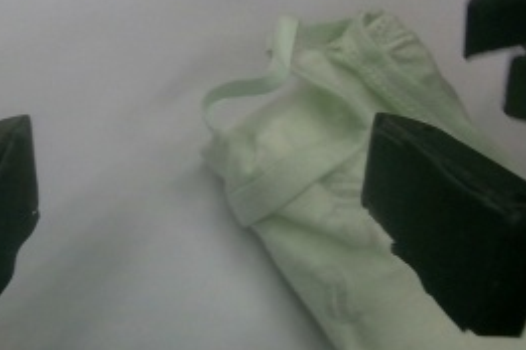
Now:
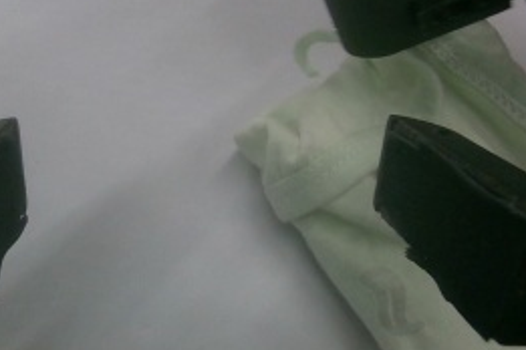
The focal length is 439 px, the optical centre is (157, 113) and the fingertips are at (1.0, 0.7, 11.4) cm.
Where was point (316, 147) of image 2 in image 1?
[269, 158]
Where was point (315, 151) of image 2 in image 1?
[268, 163]
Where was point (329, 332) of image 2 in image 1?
[284, 324]
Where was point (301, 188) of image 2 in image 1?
[257, 195]
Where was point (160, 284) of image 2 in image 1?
[139, 284]
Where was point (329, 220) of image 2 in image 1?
[283, 223]
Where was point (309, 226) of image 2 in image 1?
[266, 229]
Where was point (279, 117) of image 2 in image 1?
[240, 132]
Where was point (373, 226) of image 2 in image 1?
[320, 227]
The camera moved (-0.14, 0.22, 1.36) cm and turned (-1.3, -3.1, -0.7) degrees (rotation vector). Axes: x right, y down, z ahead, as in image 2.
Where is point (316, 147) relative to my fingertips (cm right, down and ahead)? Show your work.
Same point in image 1: (269, 158)
Lens distortion: small
Without the rotation = (269, 158) rotated by (1.3, 3.1, 0.7) degrees = (294, 150)
Parallax in x = 294 − 316 = -22 px
Pixels from centre = 294 − 157 = 137 px
Depth = (focal length × move right − pixels from centre × move ahead) / parallax = (439 × (-0.14) − 137 × 1.36) / (-22) = (-61.46 − 186.32) / (-22) = -247.78 / (-22) = 11.3 cm
Right of the camera = (x − centre x) × depth / focal length = (316 − 157) × 11.3 / 439 = 4.1 cm
Down from the camera = (y − centre y) × depth / focal length = (147 − 113) × 11.3 / 439 = 0.9 cm
Offset = (right, down, depth) − fingertips = (4.1, 0.9, 11.3) − (1.0, 0.7, 11.4) = (3.1, 0.2, -0.1) cm
Between the fingers? maybe
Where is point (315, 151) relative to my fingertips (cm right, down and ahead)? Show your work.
Same point in image 1: (268, 163)
Lens distortion: small
Without the rotation = (268, 163) rotated by (1.3, 3.1, 0.7) degrees = (293, 155)
Parallax in x = 293 − 315 = -22 px
Pixels from centre = 293 − 157 = 136 px
Depth = (focal length × move right − pixels from centre × move ahead) / parallax = (439 × (-0.14) − 136 × 1.36) / (-22) = (-61.46 − 184.96) / (-22) = -246.42 / (-22) = 11.2 cm
Right of the camera = (x − centre x) × depth / focal length = (315 − 157) × 11.2 / 439 = 4.0 cm
Down from the camera = (y − centre y) × depth / focal length = (151 − 113) × 11.2 / 439 = 1.0 cm
Offset = (right, down, depth) − fingertips = (4.0, 1.0, 11.2) − (1.0, 0.7, 11.4) = (3.0, 0.3, -0.2) cm
Between the fingers? maybe
